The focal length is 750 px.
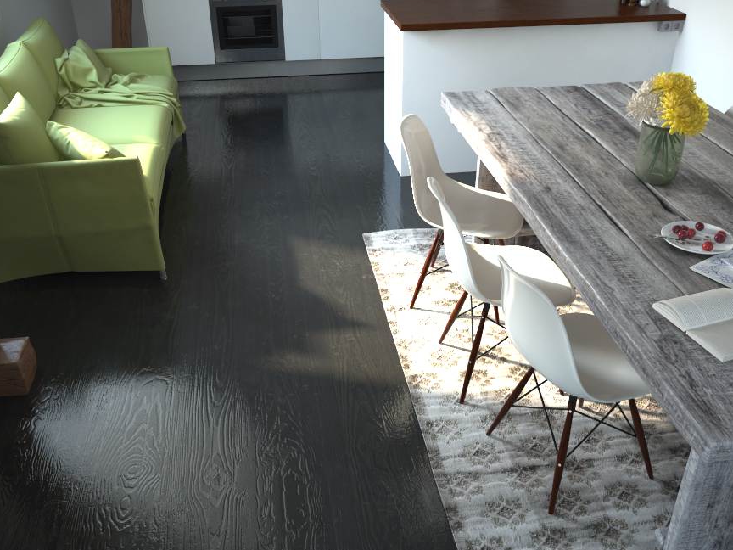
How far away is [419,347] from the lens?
3.09 meters

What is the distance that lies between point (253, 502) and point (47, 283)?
178 cm

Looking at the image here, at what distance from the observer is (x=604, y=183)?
2.58m

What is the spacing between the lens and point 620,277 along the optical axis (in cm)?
204

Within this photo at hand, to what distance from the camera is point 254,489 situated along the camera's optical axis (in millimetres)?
2436

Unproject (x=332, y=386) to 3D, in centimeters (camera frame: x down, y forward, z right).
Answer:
(43, 289, -13)

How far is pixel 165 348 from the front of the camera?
3114mm

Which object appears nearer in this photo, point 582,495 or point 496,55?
point 582,495

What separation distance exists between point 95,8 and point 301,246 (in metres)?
4.18

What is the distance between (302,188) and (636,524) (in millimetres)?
2844

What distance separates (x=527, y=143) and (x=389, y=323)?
94cm

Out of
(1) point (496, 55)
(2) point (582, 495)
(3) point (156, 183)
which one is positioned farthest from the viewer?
(1) point (496, 55)

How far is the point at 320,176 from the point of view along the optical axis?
15.3 ft

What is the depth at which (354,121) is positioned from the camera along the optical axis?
5.54 metres

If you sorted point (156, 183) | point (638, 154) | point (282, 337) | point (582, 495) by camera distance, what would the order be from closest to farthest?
point (582, 495) < point (638, 154) < point (282, 337) < point (156, 183)

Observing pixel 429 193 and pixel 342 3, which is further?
pixel 342 3

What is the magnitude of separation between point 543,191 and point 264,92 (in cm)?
409

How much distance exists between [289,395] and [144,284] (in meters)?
1.12

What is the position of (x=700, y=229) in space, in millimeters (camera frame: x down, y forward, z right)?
(-135, 2230, 994)

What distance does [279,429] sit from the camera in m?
2.68

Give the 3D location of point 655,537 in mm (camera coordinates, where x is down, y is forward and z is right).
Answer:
(726, 2060, 799)

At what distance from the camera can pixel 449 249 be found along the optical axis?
2635 millimetres

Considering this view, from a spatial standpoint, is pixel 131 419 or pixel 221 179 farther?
pixel 221 179
